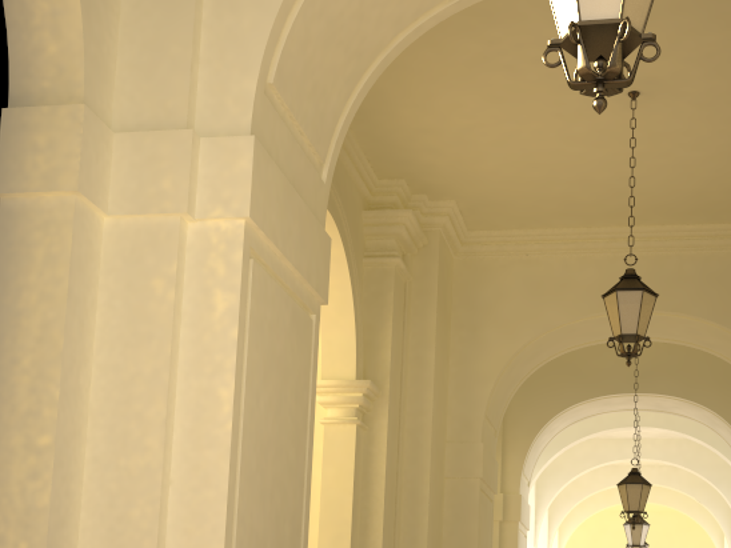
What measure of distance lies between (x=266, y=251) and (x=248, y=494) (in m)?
1.29

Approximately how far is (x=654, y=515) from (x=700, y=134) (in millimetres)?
29327

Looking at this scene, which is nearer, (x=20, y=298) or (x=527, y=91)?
(x=20, y=298)

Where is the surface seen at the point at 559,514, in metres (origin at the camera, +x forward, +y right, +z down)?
(30.41, 5.16, 6.32)

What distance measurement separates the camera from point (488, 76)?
35.8 ft

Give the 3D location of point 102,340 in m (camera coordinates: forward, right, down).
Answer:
(5.83, -1.29, 0.33)

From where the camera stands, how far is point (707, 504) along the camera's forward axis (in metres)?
29.6

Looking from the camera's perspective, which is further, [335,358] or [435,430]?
[435,430]

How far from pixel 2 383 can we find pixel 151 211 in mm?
1113

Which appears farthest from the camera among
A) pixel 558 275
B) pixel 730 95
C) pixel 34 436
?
pixel 558 275

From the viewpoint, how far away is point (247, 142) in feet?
19.9

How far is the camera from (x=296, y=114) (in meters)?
6.78

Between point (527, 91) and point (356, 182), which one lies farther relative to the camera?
point (356, 182)

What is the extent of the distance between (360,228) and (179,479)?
7541 millimetres

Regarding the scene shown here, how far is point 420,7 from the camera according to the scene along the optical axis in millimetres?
7420

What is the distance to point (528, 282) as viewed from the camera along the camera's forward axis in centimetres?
1442

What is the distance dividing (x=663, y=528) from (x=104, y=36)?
1401 inches

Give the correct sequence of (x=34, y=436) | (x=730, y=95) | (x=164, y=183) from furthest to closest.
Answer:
(x=730, y=95), (x=164, y=183), (x=34, y=436)

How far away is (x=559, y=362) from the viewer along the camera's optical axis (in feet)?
61.0

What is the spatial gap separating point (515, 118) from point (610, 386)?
7.75 metres

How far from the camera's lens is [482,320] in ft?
47.3

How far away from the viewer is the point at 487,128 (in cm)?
1191

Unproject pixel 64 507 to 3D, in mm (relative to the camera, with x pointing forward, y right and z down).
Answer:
(5426, -1412, 1086)
